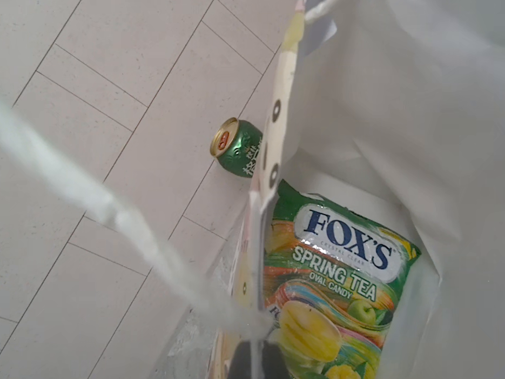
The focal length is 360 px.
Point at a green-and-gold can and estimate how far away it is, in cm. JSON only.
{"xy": [238, 138], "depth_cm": 43.2}
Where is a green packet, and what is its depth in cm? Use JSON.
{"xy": [339, 262], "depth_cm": 24.3}
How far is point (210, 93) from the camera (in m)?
0.53
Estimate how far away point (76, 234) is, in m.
0.48
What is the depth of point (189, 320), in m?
0.52
